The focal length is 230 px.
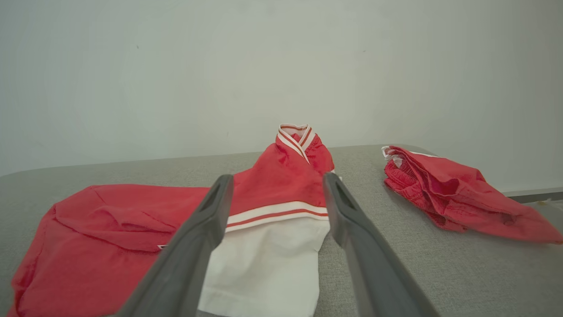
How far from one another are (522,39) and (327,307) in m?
0.85

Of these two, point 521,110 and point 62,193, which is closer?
point 62,193

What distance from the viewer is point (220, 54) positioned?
58.3cm

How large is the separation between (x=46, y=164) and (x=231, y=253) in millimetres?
836

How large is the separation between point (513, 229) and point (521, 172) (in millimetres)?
755

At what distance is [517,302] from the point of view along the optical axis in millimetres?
172

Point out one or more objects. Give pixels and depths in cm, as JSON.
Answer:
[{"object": "garment", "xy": [107, 221], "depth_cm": 24.6}]

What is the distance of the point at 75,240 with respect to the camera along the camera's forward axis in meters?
0.23

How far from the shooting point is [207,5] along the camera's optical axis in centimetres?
54.3

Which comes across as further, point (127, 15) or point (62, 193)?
point (127, 15)

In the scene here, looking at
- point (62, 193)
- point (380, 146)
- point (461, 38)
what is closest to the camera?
point (62, 193)

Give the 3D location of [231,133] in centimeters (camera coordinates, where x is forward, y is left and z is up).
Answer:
(65.8, 14.6, 7.3)

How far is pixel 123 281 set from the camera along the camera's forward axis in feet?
0.66

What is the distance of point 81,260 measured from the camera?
214 millimetres

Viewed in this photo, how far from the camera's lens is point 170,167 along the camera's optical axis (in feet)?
1.42

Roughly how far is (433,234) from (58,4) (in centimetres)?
89.8

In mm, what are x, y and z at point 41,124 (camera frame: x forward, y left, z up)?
(636, 703, 100)

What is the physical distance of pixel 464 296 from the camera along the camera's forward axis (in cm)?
18.3
